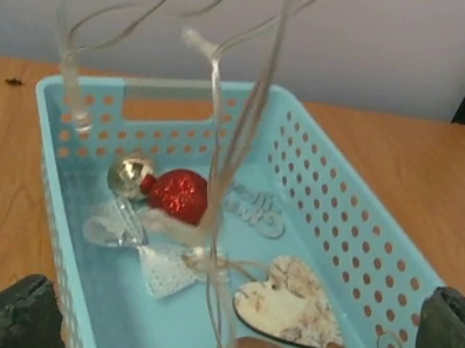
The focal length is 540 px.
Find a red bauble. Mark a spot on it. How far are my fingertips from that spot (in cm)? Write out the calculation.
Where the fingertips would meet: at (246, 304), depth ~ 9.6 cm
Red bauble: at (179, 192), depth ~ 38.6 cm
Forward = object depth - fingertip depth = 38.6 - 9.6 = 29.0 cm
Right of the fingertips ~ -4.4 cm
Down from the fingertips ~ 1.8 cm
Distance = sqrt(forward**2 + right**2 + down**2) = sqrt(29.0**2 + (-4.4)**2 + 1.8**2) = 29.4 cm
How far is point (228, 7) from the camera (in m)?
0.63
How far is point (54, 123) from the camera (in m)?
0.39
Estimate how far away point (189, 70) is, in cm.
66.5
